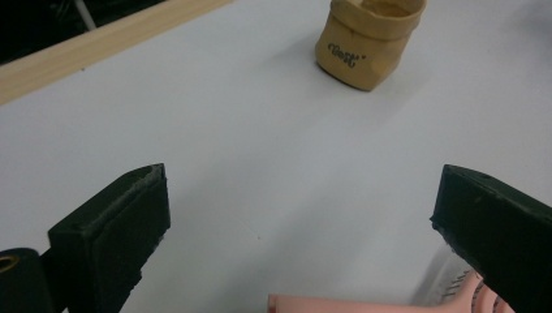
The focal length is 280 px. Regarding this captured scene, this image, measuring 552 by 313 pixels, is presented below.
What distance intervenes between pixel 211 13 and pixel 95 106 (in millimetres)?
187

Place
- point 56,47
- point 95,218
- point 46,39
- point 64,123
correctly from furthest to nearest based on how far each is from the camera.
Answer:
point 46,39 > point 56,47 > point 64,123 > point 95,218

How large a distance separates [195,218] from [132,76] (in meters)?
0.174

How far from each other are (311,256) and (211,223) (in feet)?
0.240

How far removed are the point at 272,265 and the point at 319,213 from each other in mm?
51

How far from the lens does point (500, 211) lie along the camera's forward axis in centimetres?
6.9

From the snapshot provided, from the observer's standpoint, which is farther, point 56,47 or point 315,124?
point 56,47

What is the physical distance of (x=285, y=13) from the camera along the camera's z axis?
0.365 metres

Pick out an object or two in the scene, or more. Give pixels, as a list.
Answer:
- handle (339,304)

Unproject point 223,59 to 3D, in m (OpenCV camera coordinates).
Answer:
(-0.057, -0.105, 0.306)

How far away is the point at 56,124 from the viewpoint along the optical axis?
0.802ft

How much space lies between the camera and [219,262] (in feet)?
0.608

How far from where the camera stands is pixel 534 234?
62 mm

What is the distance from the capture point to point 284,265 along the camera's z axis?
0.187 meters

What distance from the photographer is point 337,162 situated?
9.29 inches

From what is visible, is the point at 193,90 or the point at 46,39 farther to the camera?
the point at 46,39

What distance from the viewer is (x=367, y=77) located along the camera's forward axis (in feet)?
0.883

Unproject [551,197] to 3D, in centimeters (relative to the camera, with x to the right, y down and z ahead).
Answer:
(22.2, 3.3, 22.6)
